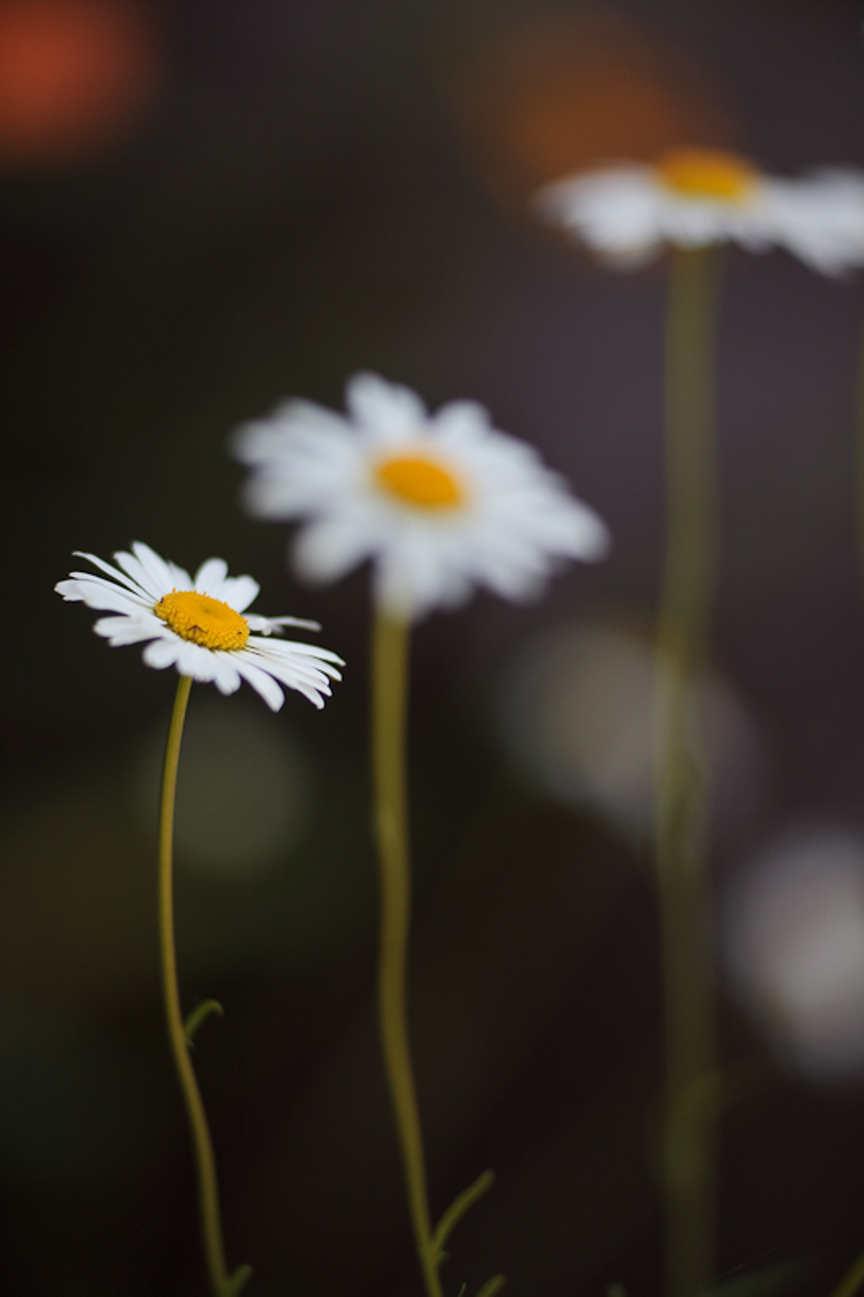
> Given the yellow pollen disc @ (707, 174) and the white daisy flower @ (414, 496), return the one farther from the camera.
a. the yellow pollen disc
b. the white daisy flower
a. the yellow pollen disc
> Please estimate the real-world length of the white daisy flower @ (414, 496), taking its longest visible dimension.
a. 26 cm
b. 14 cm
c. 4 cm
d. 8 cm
c. 4 cm
